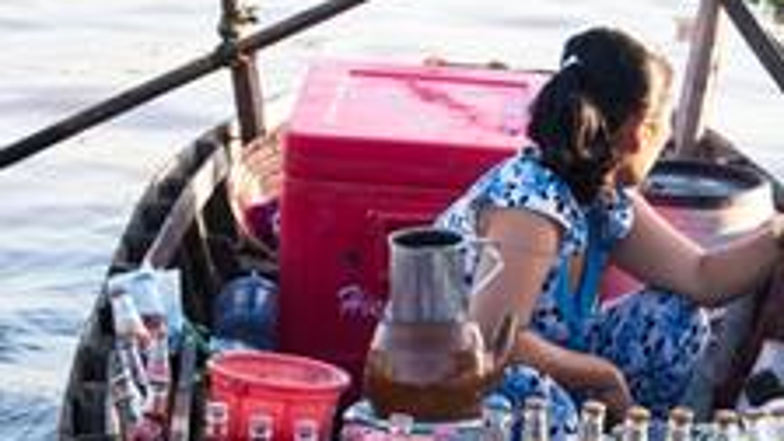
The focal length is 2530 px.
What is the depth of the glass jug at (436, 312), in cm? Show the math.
Opposite edges: (432, 226), (432, 422)
Physical size ≈ 33.0 cm
Apparent size = 422 - 226 = 196 px
Distance from the camera = focal length × physical size / apparent size = 2530 × 33.0 / 196 = 426.0 cm
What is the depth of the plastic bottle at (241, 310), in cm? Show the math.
Opposite edges: (252, 271), (252, 349)
Physical size ≈ 17.1 cm
Apparent size = 349 - 271 = 78 px
Distance from the camera = focal length × physical size / apparent size = 2530 × 17.1 / 78 = 554.7 cm
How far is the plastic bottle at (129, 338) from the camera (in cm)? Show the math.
Opposite edges: (125, 273), (140, 389)
Physical size ≈ 21.1 cm
Apparent size = √((140 - 125)² + (389 - 273)²) = 117 px
Distance from the camera = focal length × physical size / apparent size = 2530 × 21.1 / 117 = 456.3 cm
